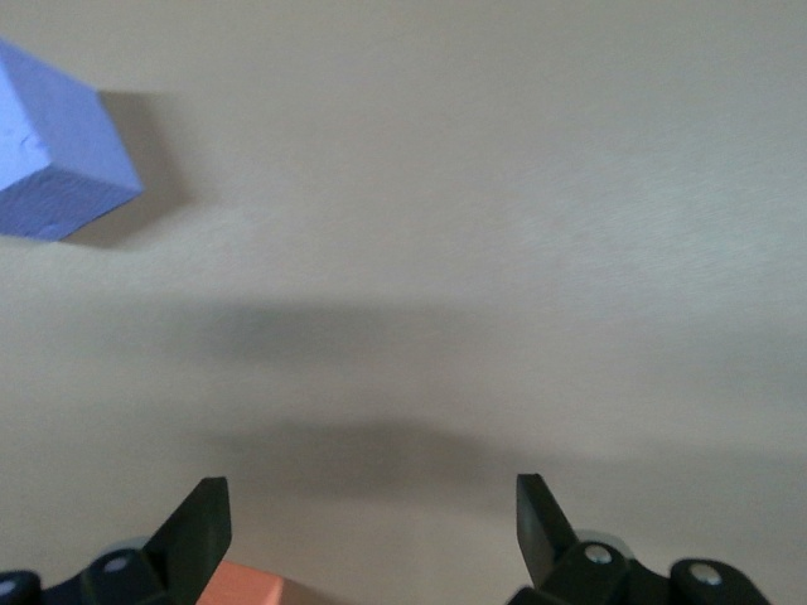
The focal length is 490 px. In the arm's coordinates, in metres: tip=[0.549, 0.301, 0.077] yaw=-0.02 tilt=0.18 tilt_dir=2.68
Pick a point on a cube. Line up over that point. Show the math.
Cube: pixel (68, 173)
Going straight down, the gripper lands at: (409, 418)
Gap right in the image ≈ -0.142 m
Gap up in the image ≈ 0.117 m
Image right, in the arm's axes = (cos(yaw), sin(yaw)) = (cos(-0.02), sin(-0.02)) = (1.000, -0.020)
Image up, in the arm's axes = (-sin(yaw), cos(yaw)) = (0.020, 1.000)
Move = gap right * image right + gap up * image up = -0.142 * (1.000, -0.020) + 0.117 * (0.020, 1.000) = (-0.140, 0.120) m
New position = tip + move = (0.549, 0.301) + (-0.140, 0.120) = (0.409, 0.421) m
Length of the move = sqrt((-0.140)^2 + 0.120^2) = 0.184 m
Lined up before the move (within 0.02 m)? 0.184 >= 0.02, so no
